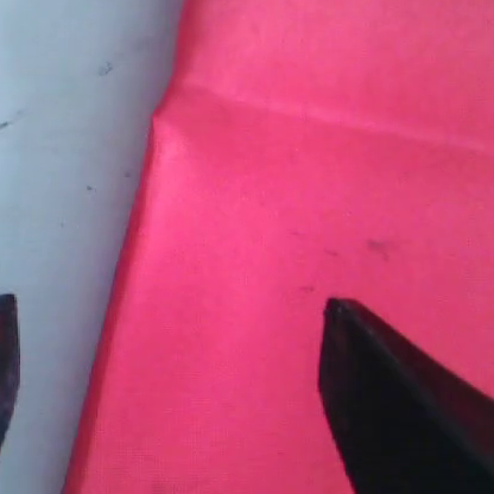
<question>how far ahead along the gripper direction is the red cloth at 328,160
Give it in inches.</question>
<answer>3.2 inches</answer>
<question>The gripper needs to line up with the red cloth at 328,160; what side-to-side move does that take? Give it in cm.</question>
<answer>5.0 centimeters right</answer>
